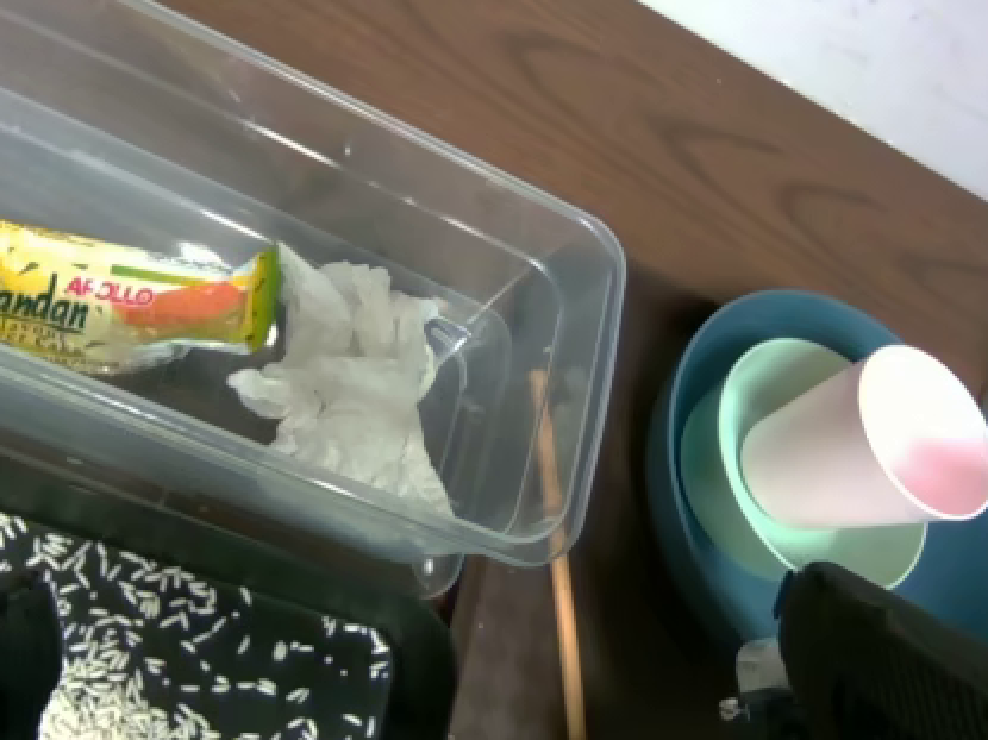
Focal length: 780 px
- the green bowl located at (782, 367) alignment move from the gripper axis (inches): 6.9 right / 4.1 down
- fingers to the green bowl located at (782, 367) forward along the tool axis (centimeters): 25.4
